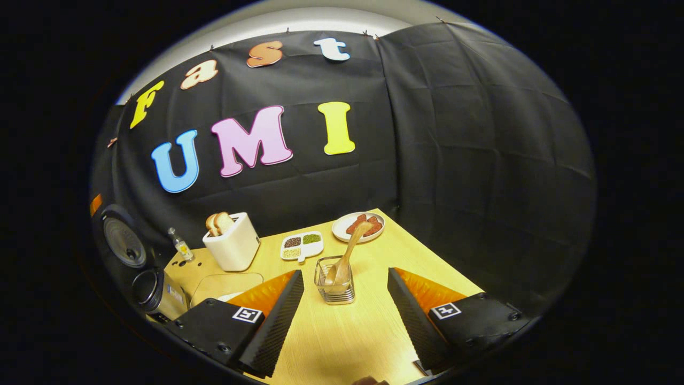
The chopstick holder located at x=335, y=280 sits 0.32 m from the camera.
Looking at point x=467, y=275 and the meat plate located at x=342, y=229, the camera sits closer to the meat plate located at x=342, y=229.
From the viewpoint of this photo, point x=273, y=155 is 0.72 m away.
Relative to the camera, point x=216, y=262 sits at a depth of 0.51 m.
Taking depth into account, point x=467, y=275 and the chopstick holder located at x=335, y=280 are 1.04 m apart.
